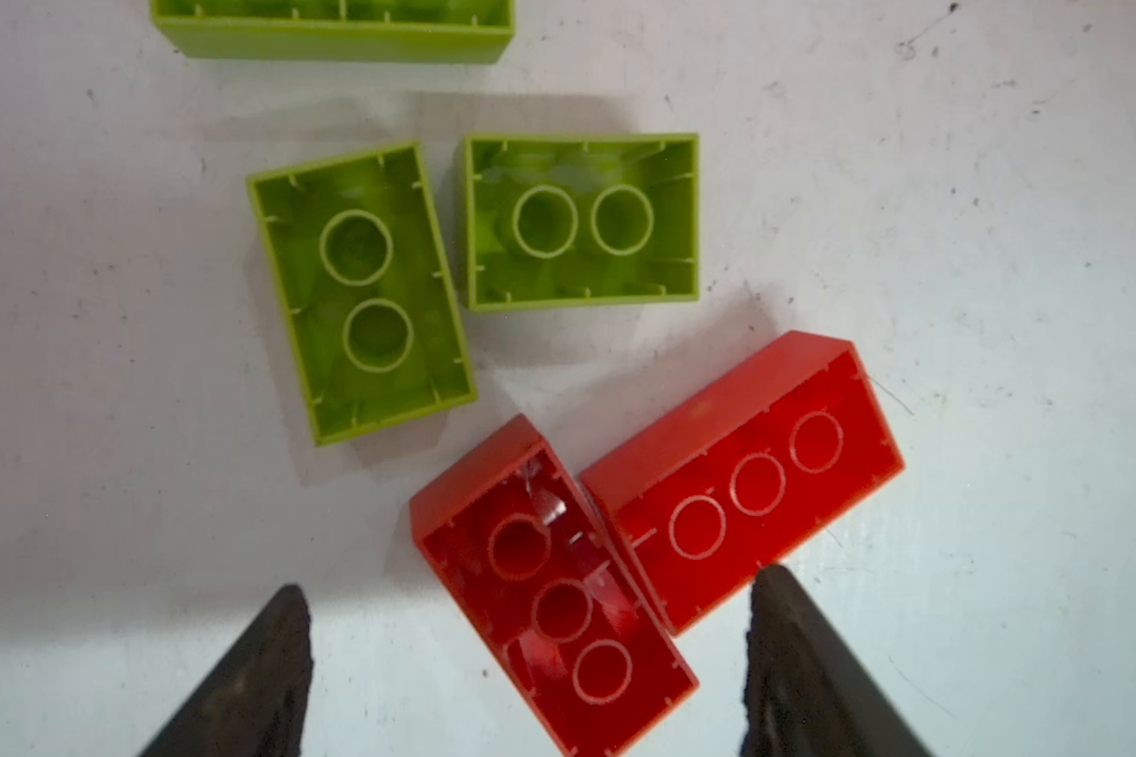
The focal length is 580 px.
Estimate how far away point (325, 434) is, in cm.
10.9
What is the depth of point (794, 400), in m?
0.13
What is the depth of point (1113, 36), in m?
0.16
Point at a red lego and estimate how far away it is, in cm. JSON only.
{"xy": [506, 527], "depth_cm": 12.2}
